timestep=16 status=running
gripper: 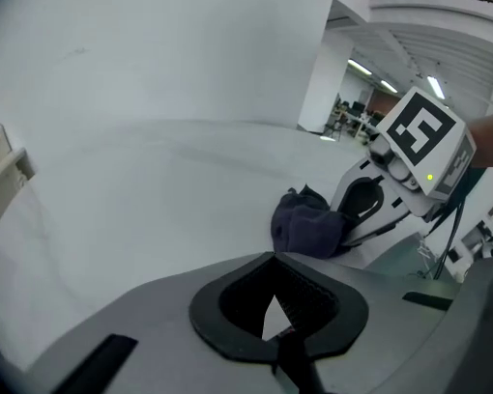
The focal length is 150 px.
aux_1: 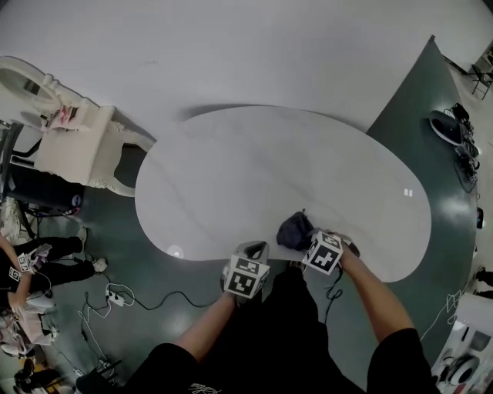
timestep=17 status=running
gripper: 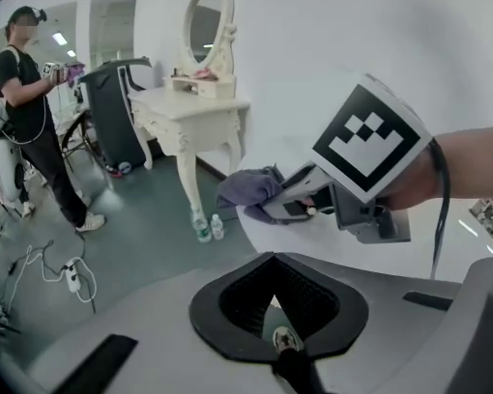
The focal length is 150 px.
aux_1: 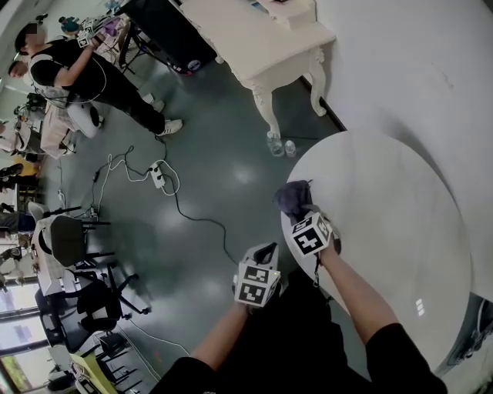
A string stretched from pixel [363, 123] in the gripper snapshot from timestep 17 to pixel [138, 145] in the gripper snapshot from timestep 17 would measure 182.8cm.
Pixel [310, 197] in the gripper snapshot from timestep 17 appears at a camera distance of 13.6cm.
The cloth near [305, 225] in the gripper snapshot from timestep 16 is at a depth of 16.3cm.
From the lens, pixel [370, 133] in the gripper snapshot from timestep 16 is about 339.2cm away.
